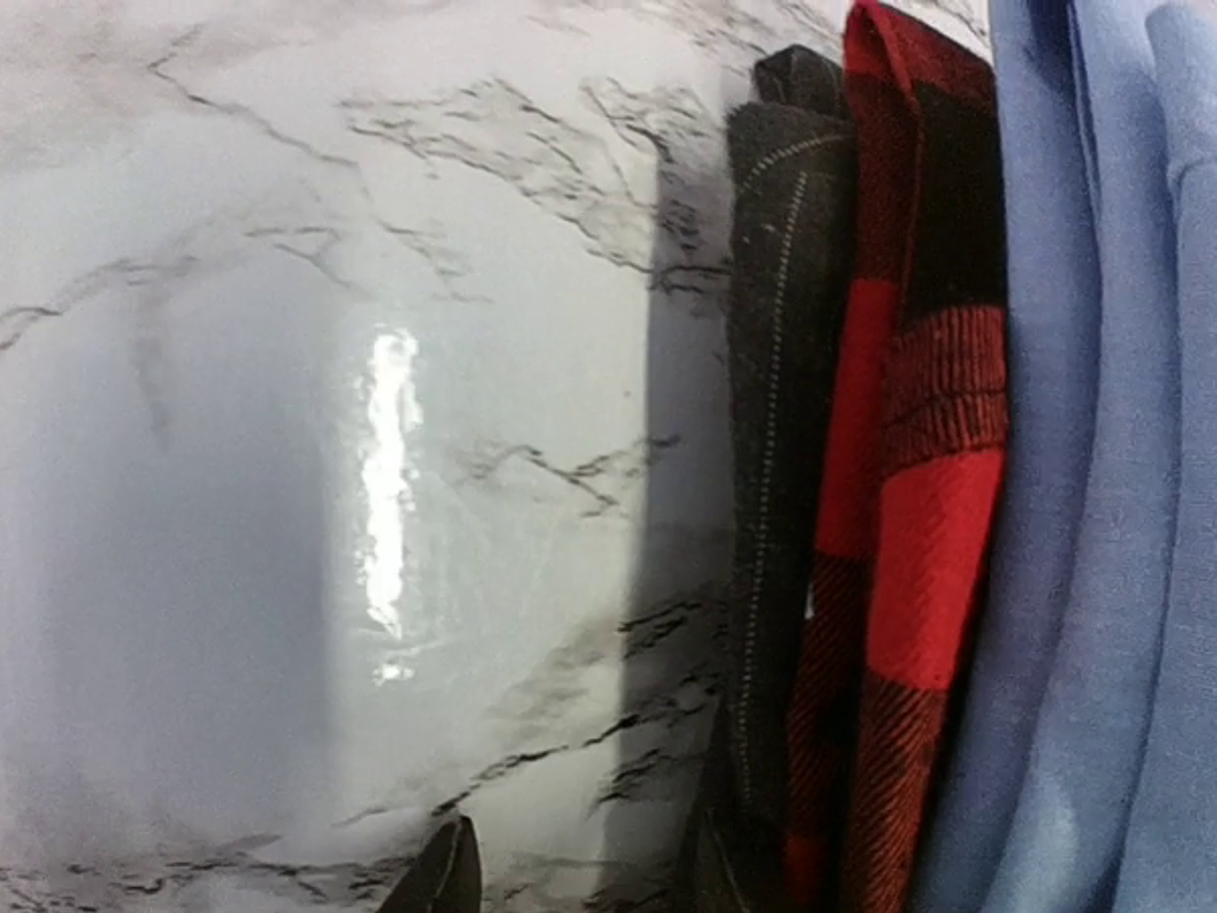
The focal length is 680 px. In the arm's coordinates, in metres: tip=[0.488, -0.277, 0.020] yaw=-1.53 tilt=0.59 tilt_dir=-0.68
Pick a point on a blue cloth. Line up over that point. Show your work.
Blue cloth: at (1051, 328)
Going straight down, the gripper lands at: (563, 827)
Gap right in the picture ≈ 0.026 m
Gap up in the picture ≈ 0.069 m
Picture right, in the arm's axes = (cos(yaw), sin(yaw)) = (cos(-1.53), sin(-1.53)) = (0.041, -0.999)
Picture up, in the arm's axes = (-sin(yaw), cos(yaw)) = (0.999, 0.041)
Move = gap right × picture right + gap up × picture up = 0.026 × (0.041, -0.999) + 0.069 × (0.999, 0.041) = (0.070, -0.023) m
New position = tip + move = (0.488, -0.277) + (0.070, -0.023) = (0.558, -0.300) m
Distance to move = √(0.070² + (-0.023)²) = 0.074 m
Lined up already (within 0.02 m)? 0.074 ≥ 0.02, so no
